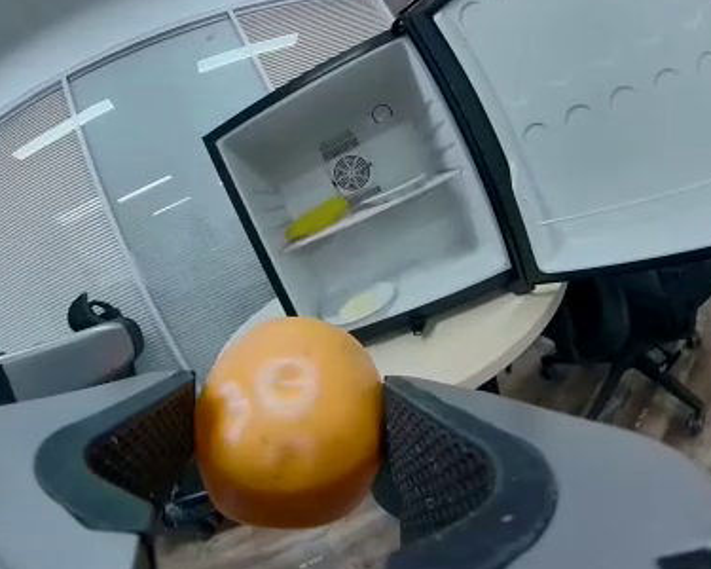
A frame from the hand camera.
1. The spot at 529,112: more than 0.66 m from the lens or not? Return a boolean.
False
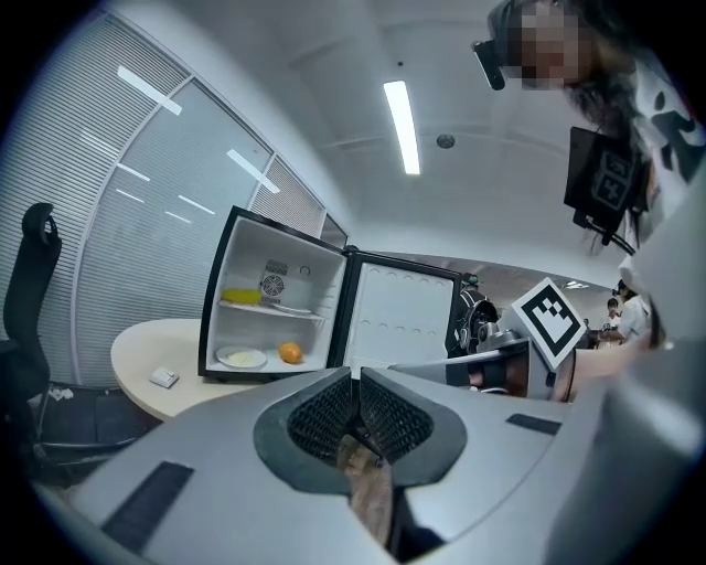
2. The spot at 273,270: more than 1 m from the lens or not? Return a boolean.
False
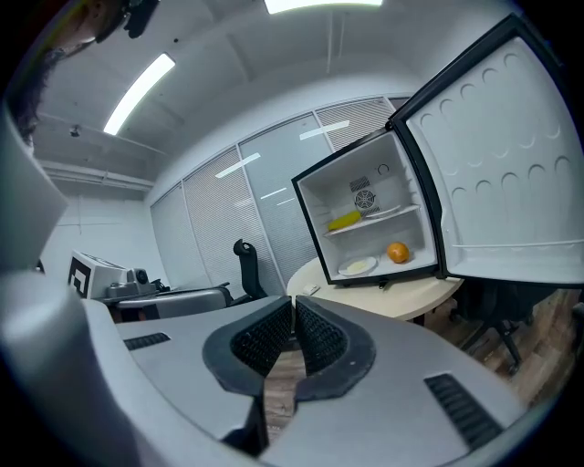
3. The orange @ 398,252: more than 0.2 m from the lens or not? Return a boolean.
True
